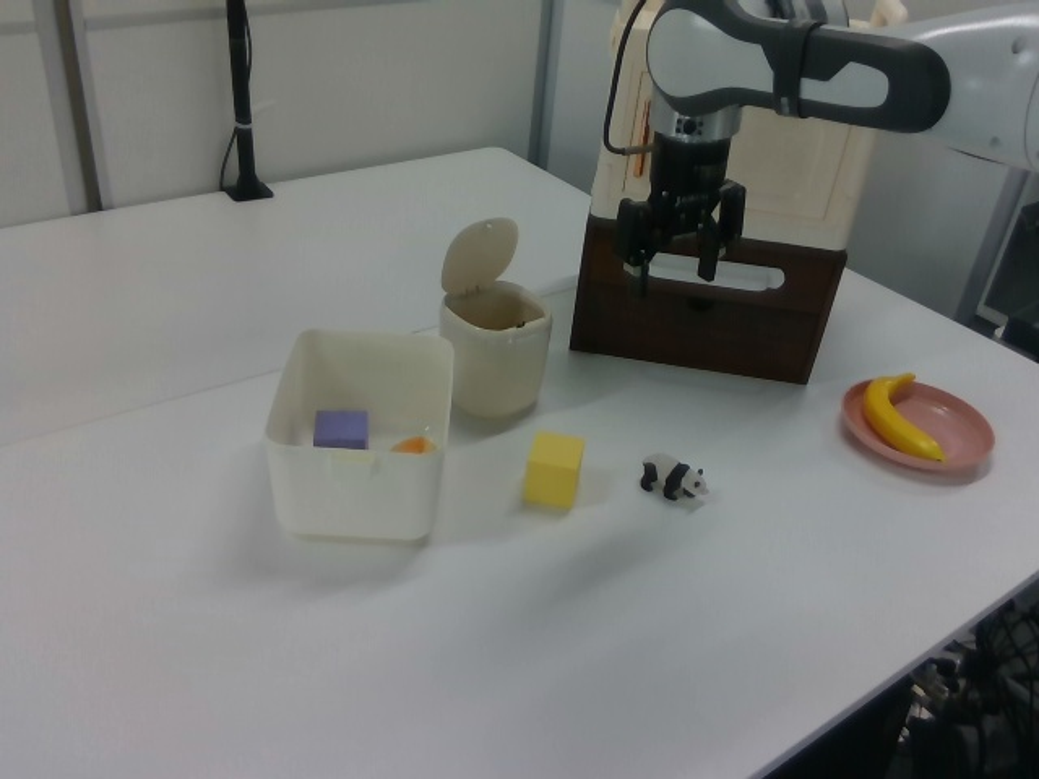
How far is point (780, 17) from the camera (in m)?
0.773
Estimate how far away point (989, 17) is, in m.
0.650
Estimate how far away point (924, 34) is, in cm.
65.6
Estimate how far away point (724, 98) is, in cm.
76.3
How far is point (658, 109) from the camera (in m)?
0.926
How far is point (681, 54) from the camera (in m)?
0.765
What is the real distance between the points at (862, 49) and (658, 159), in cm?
30.1
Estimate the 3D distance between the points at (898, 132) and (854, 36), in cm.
7.2
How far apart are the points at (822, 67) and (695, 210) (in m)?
0.305
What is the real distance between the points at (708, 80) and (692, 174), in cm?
18.4
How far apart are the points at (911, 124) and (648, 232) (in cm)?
35.3
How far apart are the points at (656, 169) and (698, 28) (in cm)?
21.8
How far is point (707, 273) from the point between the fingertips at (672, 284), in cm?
4.3
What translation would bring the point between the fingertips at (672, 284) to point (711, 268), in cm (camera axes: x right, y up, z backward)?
4.2, 1.8, -0.4
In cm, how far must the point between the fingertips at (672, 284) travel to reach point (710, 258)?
4.9
